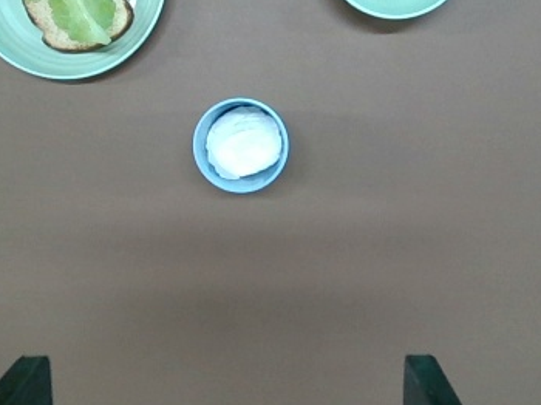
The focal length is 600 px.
Prompt: What distance separates point 436,353 from the camera?
Response: 625 mm

Prompt: Distance of point 39,166 from the lens?
Response: 604 mm

Prompt: Distance from camera to point 364,402: does it exceed 1000 mm? Answer yes or no.
Response: No

Prompt: From the camera, how far is point 320,323?
Response: 623 mm

